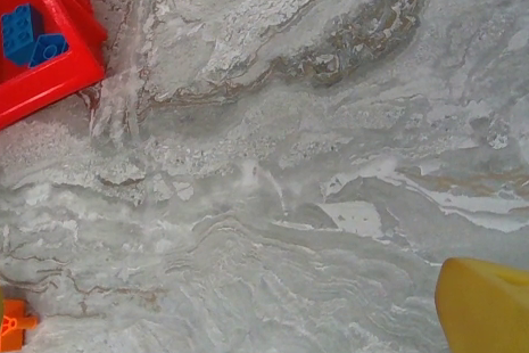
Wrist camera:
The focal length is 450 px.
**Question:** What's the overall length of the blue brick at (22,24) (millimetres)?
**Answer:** Approximately 54mm.

